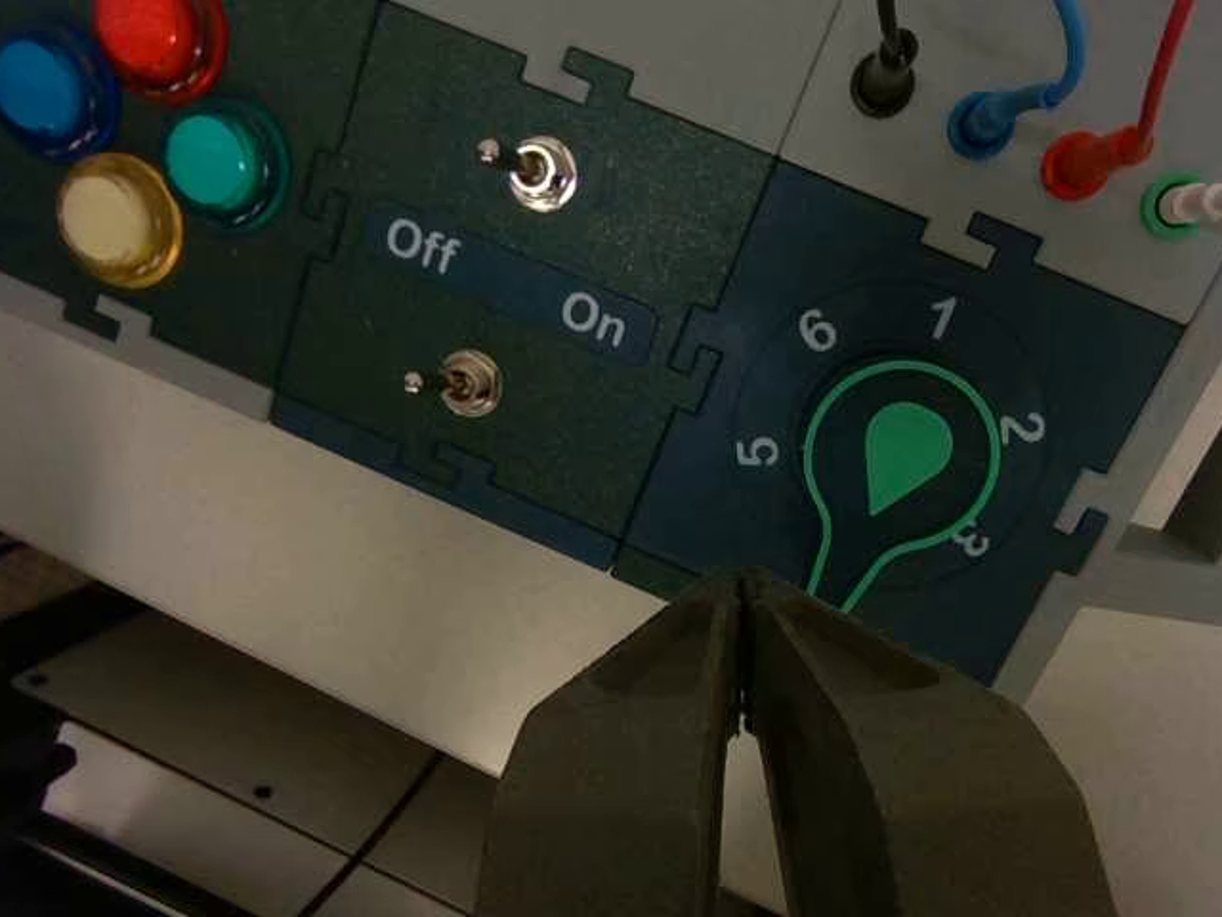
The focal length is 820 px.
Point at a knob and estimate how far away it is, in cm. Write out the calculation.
Location: (896, 461)
Edge pixels: (807, 487), (996, 479)
Span in the image = √((996 - 807)² + (487 - 479)²) = 189 px
Actual span ≈ 4.0 cm
Depth = focal length · actual span / span in the image = 820 · 4.0 / 189 = 17.4 cm
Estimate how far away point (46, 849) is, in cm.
35.4
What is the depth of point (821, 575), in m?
0.182
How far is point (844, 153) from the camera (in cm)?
18.3
